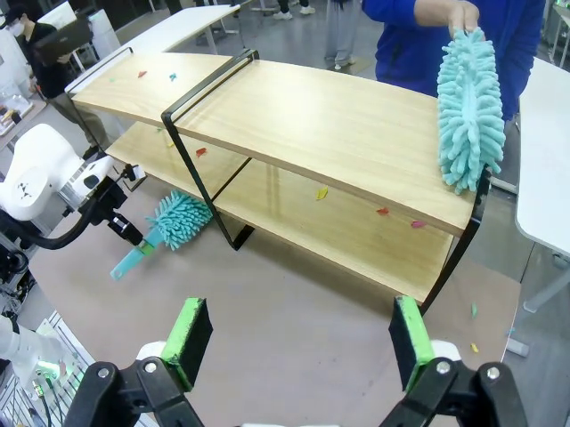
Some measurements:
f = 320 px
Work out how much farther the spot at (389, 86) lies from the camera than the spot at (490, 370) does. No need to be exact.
34 centimeters

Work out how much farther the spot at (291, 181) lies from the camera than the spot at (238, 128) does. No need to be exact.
18 centimeters

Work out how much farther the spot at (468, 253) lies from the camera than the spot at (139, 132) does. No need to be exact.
53 centimeters

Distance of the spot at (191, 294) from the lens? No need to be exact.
65 centimeters

